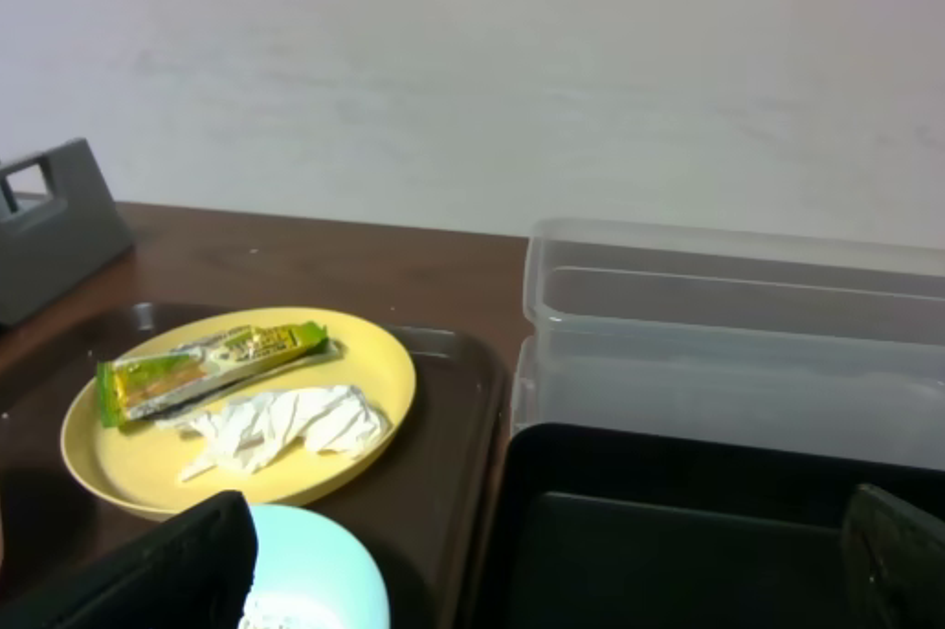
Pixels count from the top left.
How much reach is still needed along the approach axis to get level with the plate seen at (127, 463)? 17.7 cm
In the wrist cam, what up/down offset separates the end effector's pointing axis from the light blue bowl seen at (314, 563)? Down by 11.2 cm
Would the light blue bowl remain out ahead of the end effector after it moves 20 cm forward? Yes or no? No
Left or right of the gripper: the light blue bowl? Left
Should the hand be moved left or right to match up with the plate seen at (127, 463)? Left
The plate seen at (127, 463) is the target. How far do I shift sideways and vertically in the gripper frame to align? Left by 21.5 cm; down by 12.3 cm
